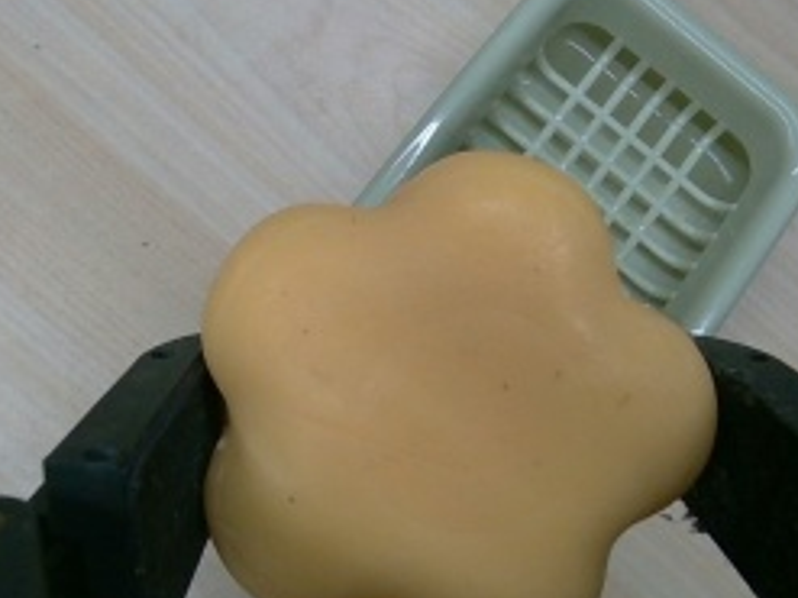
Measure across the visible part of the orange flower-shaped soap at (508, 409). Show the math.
Real size ≈ 5.5 cm
Edge pixels: (232, 415), (713, 406)
Size in the image = √((713 − 232)² + (415 − 406)²) = 481 px
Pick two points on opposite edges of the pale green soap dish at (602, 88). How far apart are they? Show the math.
Real size ≈ 8.6 cm
Edge pixels: (466, 66), (754, 268)
Size in the image = √((754 − 466)² + (268 − 66)²) = 352 px
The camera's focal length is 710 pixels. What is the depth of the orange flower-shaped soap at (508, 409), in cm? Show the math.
Depth = focal length × real size / size in the image = 710 × 5.5 / 481 = 8.1 cm
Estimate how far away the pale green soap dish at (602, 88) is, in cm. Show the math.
Depth = focal length × real size / size in the image = 710 × 8.6 / 352 = 17.3 cm
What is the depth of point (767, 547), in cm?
7.8
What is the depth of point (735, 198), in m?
0.184
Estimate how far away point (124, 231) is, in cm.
18.4
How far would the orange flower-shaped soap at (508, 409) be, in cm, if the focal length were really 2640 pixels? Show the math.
Depth = focal length × real size / size in the image = 2640 × 5.5 / 481 = 30.2 cm
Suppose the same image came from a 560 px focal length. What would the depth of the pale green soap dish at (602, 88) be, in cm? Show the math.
Depth = focal length × real size / size in the image = 560 × 8.6 / 352 = 13.7 cm
